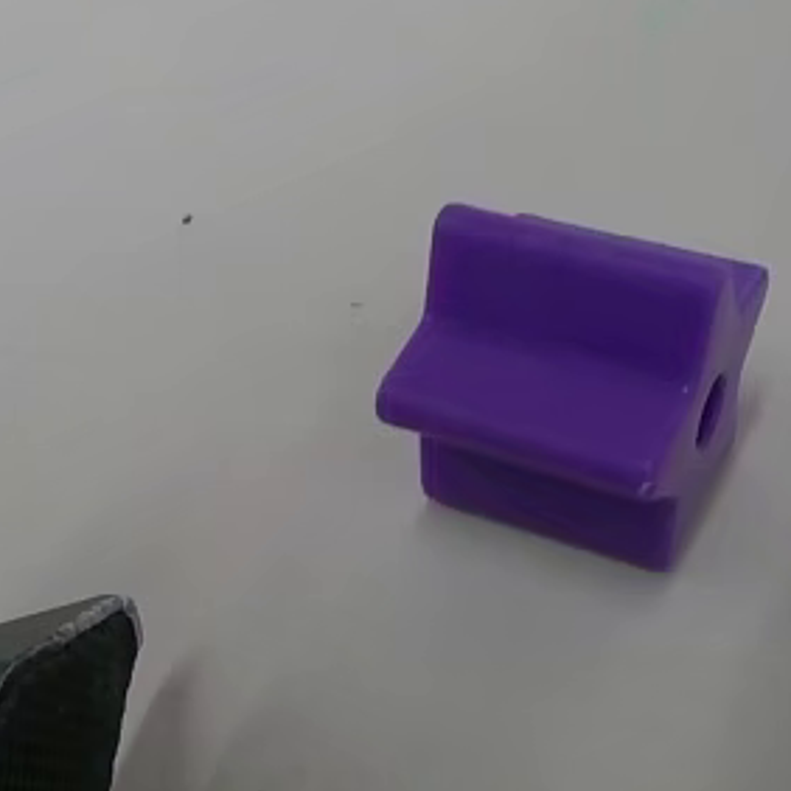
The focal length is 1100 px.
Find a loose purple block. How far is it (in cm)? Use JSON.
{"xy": [579, 388], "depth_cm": 10.2}
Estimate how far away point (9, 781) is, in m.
0.072
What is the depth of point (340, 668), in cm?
11.2
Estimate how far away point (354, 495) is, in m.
0.125
